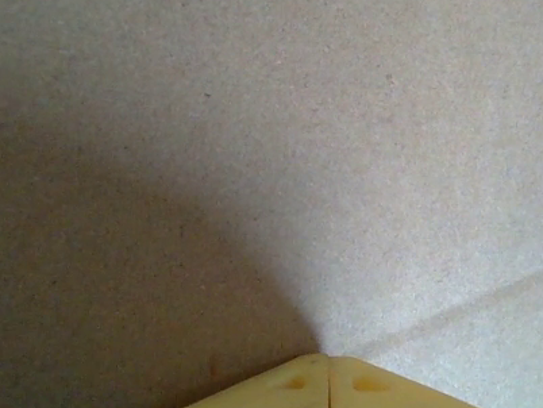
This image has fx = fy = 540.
Query: Where along the depth axis is the spot at pixel (453, 174), counting from the camera in cm?
Result: 10.8
Query: Where along the depth axis is the spot at pixel (226, 256), counting from the camera in cm?
Result: 8.1
Query: Where along the depth axis is the spot at pixel (230, 139), counting from the camera in cm?
Result: 7.8
Query: Where along the depth axis is the spot at pixel (530, 134), counting from the camera in cm?
Result: 12.2
Query: Where along the depth axis is the spot at pixel (120, 349), counting from the camera in cm?
Result: 7.5
